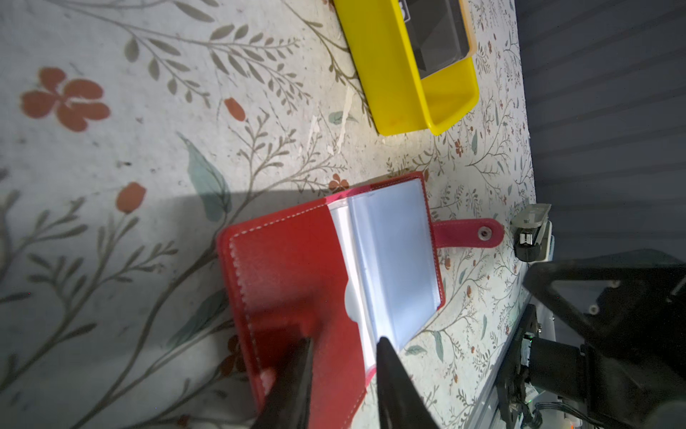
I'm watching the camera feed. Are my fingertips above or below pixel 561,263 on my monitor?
below
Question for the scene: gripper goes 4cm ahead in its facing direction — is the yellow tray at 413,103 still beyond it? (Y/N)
Y
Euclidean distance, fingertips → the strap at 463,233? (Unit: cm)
13.3
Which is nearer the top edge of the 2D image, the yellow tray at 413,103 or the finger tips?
the yellow tray at 413,103
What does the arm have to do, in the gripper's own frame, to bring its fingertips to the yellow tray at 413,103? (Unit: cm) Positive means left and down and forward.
[-4.0, -8.0, 8.1]
